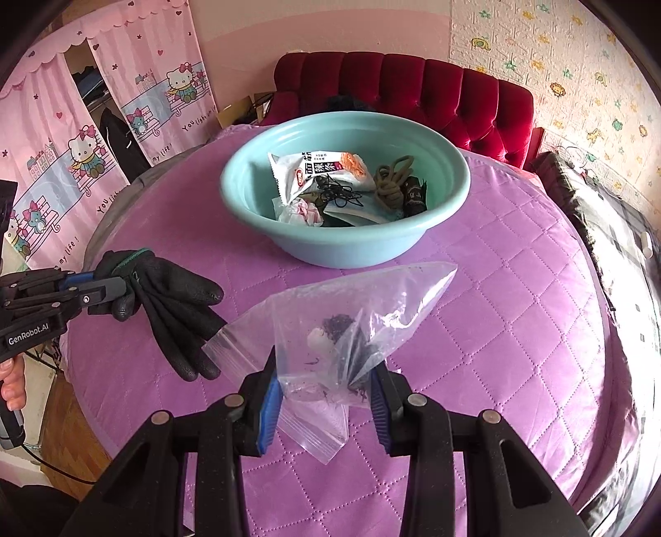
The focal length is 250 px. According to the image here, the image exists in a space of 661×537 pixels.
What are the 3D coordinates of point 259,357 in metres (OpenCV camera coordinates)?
(-0.039, 0.042, 0.143)

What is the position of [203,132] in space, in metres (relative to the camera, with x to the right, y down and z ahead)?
(-0.774, -0.971, 1.246)

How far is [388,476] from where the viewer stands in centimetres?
15.9

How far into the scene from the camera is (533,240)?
0.260 m

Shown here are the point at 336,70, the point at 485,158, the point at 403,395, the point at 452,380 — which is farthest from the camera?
the point at 336,70

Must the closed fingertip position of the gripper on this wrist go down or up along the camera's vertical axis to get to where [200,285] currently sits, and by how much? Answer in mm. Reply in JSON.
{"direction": "up", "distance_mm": 37}

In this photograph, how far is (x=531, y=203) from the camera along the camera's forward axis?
299 mm

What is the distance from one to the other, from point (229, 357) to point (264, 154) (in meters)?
0.269

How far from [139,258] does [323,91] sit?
1.166 m

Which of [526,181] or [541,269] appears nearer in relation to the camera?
[541,269]

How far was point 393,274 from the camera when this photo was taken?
0.347ft

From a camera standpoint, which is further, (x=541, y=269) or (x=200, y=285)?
(x=541, y=269)

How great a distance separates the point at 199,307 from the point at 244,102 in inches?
59.64

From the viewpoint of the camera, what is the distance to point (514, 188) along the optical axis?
322 millimetres

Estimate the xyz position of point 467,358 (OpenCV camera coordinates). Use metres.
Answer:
(0.130, 0.066, 0.202)

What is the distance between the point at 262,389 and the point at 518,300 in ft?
0.893

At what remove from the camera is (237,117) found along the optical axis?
113.8 cm

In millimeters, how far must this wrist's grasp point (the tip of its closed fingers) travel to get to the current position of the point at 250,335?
49

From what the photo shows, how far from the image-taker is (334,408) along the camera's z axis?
119mm

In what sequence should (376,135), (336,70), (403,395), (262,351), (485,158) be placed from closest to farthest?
1. (403,395)
2. (262,351)
3. (376,135)
4. (485,158)
5. (336,70)

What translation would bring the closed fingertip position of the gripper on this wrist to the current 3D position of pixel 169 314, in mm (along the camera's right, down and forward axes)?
(-115, -16, 30)

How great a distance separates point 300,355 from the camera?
115mm

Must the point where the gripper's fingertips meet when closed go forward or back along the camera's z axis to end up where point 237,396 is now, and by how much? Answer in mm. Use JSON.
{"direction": "back", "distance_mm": 50}

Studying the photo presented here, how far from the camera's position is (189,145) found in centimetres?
120.2

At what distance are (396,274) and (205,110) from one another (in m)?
1.742

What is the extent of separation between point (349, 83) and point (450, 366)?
1.183 meters
